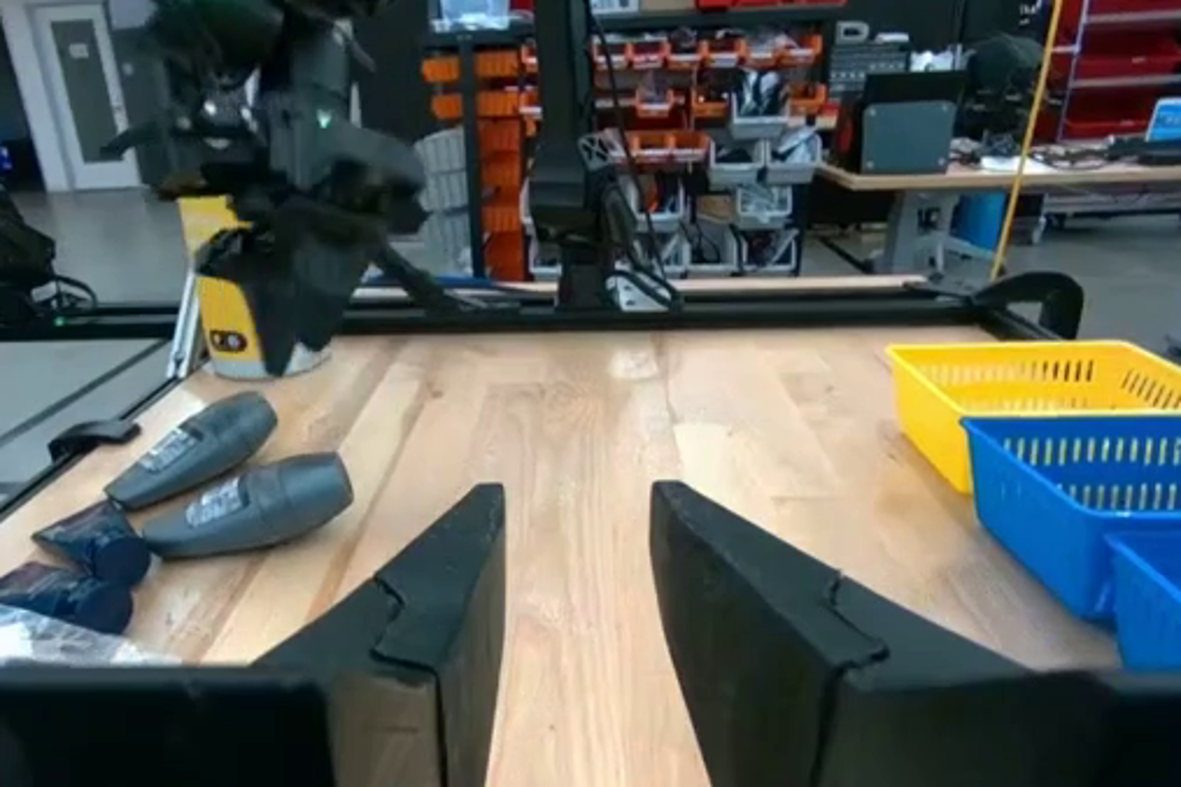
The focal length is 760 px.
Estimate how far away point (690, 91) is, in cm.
217.4
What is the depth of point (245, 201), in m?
0.406
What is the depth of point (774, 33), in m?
2.090
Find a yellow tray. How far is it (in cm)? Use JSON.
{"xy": [1044, 378], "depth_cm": 49.2}
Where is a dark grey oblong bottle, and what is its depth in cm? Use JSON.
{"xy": [215, 438], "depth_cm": 47.9}
